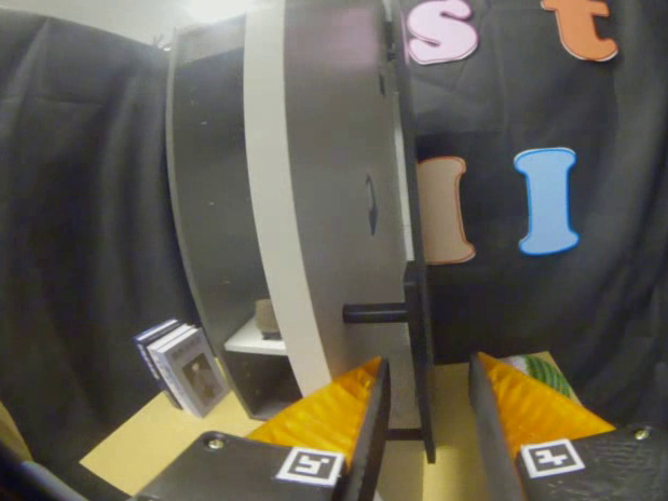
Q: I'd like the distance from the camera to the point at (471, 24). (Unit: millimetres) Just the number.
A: 733
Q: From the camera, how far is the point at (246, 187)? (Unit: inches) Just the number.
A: 29.9
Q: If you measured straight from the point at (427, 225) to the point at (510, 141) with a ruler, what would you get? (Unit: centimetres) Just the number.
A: 35.6
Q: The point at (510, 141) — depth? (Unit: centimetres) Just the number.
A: 79.0
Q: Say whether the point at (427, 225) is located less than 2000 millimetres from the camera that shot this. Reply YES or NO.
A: YES
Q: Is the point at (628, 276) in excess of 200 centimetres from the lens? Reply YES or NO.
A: NO
